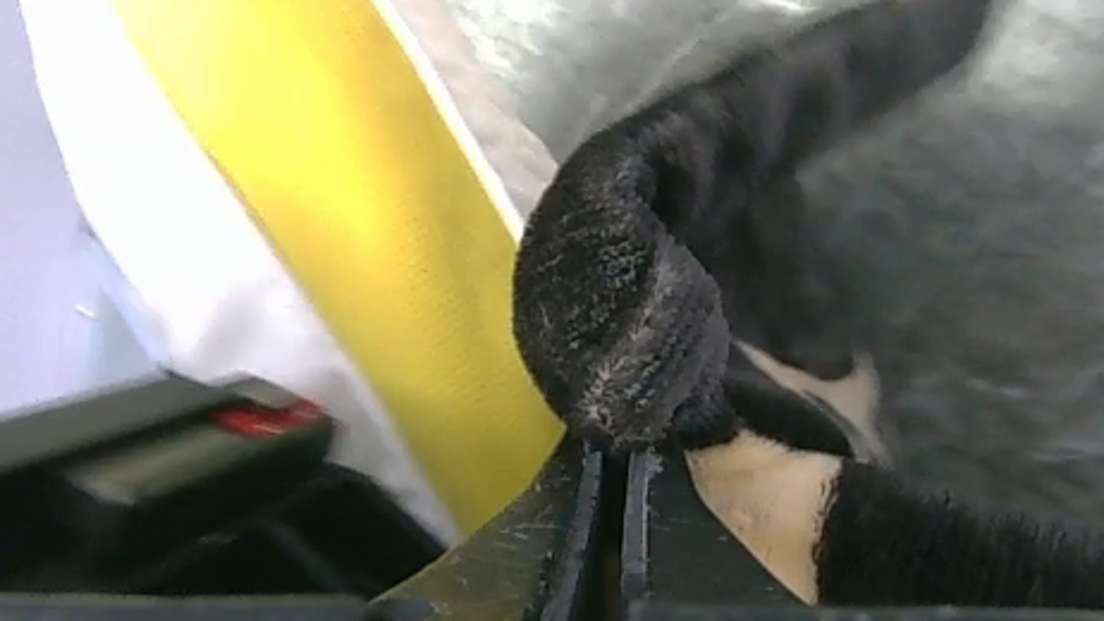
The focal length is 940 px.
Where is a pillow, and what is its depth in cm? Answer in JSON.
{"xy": [307, 180], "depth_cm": 13.6}
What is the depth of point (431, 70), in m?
0.14
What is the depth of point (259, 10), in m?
0.14
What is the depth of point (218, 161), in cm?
13.6
